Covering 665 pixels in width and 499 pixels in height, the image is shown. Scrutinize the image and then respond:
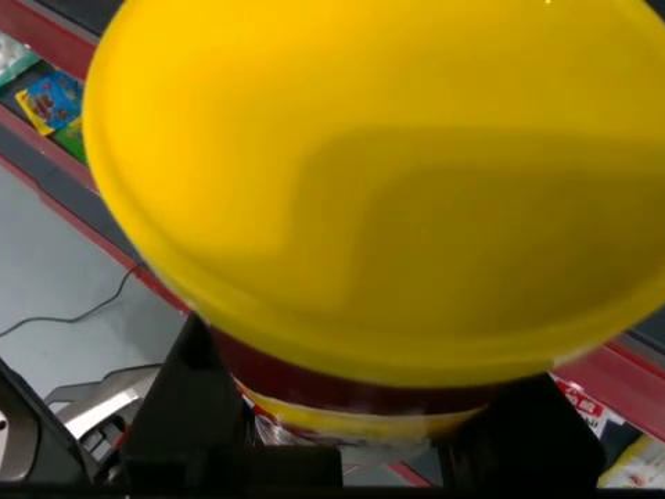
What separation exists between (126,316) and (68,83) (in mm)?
600

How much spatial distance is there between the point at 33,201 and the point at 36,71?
55.1 centimetres

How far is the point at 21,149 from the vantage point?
50.18 inches

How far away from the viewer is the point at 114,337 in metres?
1.158

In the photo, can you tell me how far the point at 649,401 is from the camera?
0.249 metres

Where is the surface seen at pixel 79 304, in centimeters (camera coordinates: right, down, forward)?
(-67.8, 14.8, 118.2)

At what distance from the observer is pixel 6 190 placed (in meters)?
1.298

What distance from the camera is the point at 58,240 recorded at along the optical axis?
1240mm

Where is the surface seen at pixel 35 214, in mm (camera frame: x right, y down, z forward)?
(-863, -102, 1269)

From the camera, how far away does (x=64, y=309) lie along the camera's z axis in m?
1.179

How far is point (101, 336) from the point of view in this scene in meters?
1.162

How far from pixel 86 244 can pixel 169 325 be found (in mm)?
345

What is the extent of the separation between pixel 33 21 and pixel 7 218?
1.144 meters

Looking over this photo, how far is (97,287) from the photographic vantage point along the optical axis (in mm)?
1192

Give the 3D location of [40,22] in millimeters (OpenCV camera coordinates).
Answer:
(-244, -190, 365)

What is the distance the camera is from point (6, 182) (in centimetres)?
130.7
